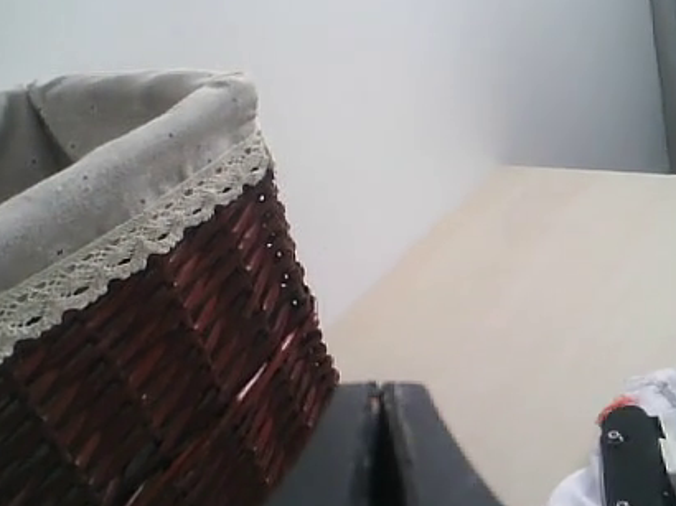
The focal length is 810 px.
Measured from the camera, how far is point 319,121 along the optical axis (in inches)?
32.26

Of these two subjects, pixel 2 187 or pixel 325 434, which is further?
pixel 2 187

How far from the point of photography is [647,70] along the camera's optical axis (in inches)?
54.34

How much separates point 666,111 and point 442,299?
847 mm

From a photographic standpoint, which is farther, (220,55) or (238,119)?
(220,55)

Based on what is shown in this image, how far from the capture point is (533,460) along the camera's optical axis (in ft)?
2.03

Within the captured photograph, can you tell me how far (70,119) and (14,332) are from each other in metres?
0.24

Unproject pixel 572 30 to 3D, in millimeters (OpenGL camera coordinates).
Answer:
(346, 328, -1173)

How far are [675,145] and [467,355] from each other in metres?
0.95

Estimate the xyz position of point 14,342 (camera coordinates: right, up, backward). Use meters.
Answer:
(-0.130, -0.036, -0.338)

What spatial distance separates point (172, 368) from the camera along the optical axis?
40.9 centimetres

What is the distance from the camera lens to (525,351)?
0.73 metres

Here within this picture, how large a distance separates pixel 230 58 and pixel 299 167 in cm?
13.2

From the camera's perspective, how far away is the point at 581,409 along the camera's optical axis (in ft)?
2.12

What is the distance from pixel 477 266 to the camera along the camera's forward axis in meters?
0.88

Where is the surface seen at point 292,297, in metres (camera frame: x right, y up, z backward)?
(-0.026, -0.026, -0.474)

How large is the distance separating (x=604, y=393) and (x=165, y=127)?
0.44 meters

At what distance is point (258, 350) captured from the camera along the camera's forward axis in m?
0.45

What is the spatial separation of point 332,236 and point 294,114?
0.14 meters

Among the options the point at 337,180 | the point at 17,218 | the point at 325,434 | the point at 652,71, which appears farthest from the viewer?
the point at 652,71

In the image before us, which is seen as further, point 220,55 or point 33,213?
point 220,55

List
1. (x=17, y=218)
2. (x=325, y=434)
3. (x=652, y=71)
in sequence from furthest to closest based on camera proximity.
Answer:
(x=652, y=71), (x=17, y=218), (x=325, y=434)

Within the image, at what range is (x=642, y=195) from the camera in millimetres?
898
